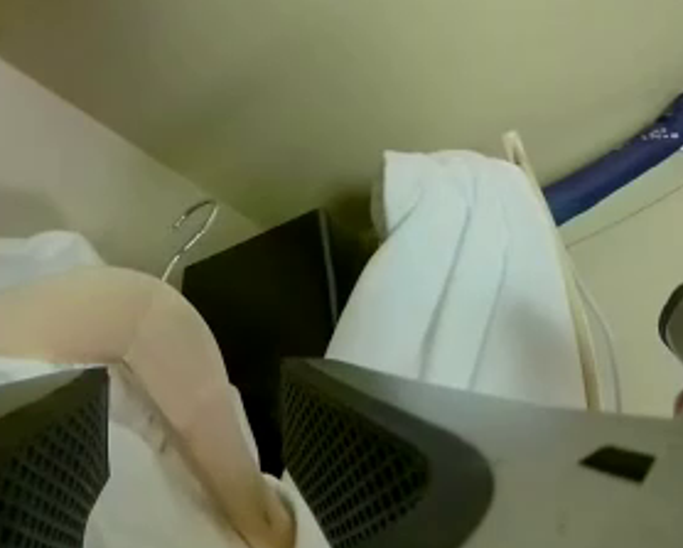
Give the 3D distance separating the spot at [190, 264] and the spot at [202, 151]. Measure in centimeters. 15.0
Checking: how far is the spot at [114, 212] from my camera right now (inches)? 13.9
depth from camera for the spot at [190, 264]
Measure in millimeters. 440
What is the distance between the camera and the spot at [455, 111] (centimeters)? 45.5
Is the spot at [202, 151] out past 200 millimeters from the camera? Yes.
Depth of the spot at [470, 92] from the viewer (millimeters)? 430
